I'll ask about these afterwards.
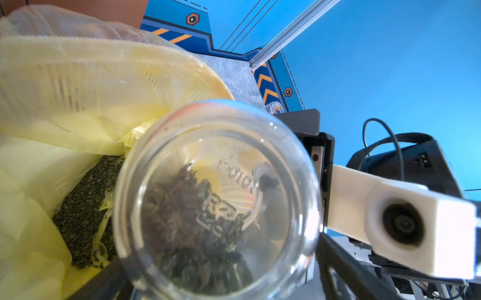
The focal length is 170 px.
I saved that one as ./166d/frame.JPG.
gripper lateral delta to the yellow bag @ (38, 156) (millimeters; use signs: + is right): -231
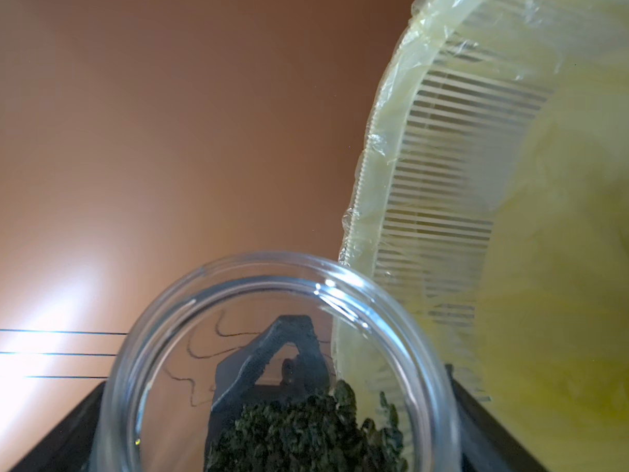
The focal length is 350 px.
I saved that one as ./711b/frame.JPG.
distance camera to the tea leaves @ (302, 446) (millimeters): 72
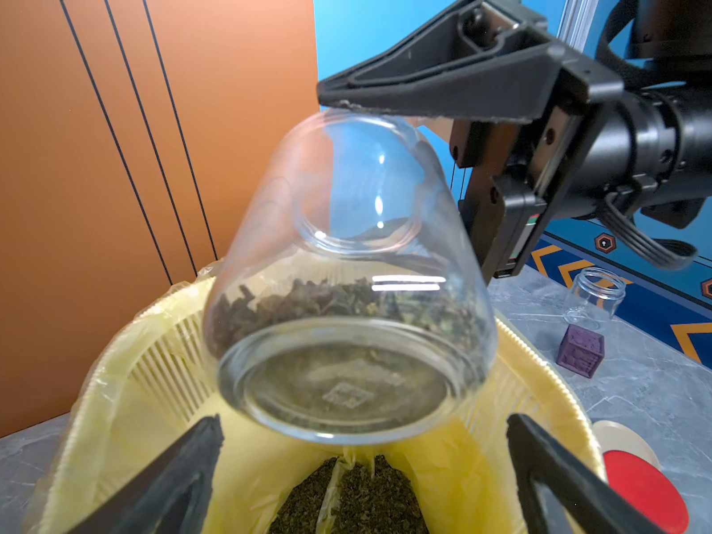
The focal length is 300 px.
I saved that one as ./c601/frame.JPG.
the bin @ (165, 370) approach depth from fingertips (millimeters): 93
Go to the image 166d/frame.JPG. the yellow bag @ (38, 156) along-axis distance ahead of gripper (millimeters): 109
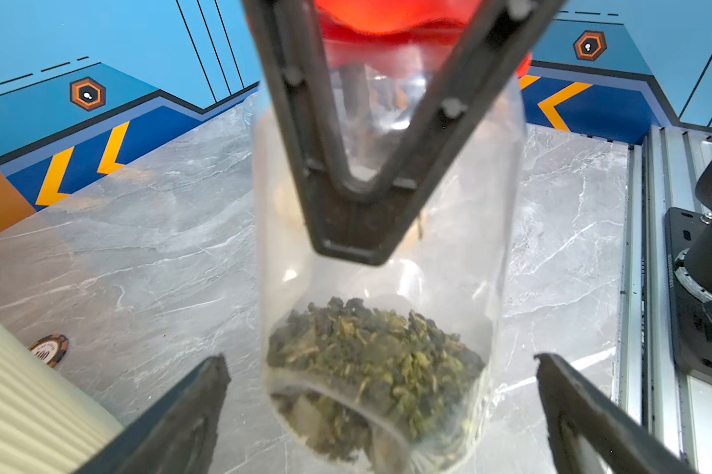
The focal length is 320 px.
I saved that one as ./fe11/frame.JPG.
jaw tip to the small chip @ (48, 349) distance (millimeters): 388
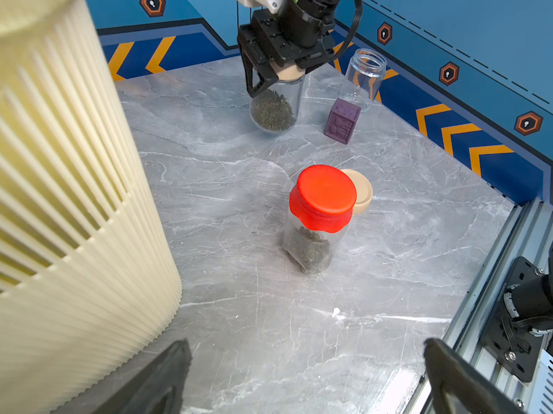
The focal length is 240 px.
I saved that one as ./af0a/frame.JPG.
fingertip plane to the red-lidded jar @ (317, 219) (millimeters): 156
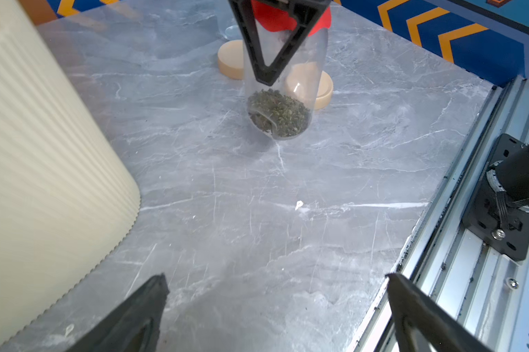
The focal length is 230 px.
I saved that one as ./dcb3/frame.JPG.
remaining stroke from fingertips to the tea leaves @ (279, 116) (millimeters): 171
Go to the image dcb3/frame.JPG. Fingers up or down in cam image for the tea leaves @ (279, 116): up
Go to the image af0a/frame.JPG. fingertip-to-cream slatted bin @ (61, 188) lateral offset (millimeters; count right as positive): -96
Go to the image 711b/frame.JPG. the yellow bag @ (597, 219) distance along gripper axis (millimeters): 149
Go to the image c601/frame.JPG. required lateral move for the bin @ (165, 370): left
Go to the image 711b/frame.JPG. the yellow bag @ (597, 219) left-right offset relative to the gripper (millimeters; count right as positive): 221
